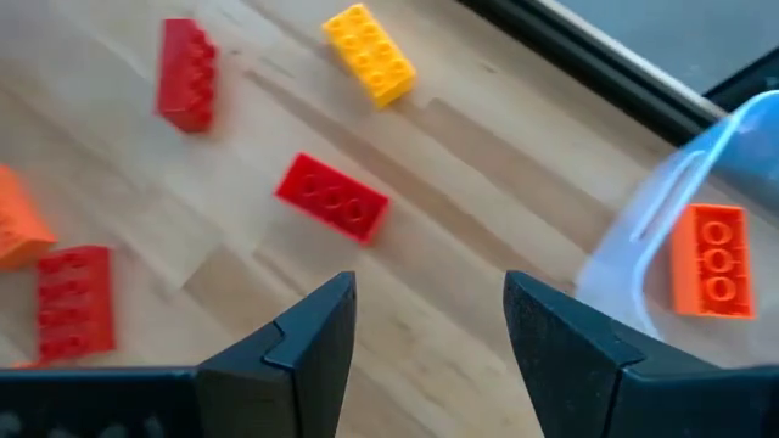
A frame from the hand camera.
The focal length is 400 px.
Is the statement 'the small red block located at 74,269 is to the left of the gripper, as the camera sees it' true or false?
True.
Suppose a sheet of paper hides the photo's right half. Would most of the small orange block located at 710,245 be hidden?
Yes.
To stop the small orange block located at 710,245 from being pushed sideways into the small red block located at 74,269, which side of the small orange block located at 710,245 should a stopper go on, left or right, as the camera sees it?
Left.
